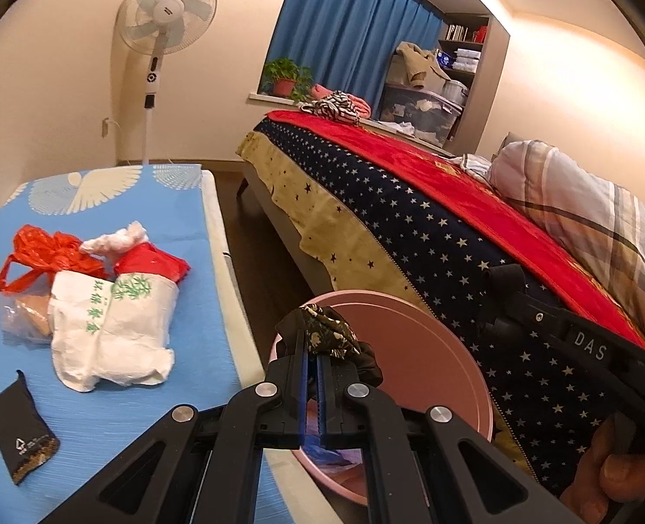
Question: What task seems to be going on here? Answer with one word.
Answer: Tidying

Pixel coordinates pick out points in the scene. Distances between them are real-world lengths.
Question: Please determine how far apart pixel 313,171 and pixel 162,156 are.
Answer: 113.9 cm

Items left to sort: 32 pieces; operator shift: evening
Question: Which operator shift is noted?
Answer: The operator shift is noted as evening.

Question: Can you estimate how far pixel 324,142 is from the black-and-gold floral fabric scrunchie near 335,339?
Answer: 55.0 cm

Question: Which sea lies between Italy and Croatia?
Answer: The Adriatic Sea lies between Italy and Croatia.

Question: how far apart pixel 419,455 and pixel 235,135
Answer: 162.4 cm

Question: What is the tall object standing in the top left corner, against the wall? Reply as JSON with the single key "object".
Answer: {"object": "fan"}

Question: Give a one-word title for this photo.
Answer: Bedroom

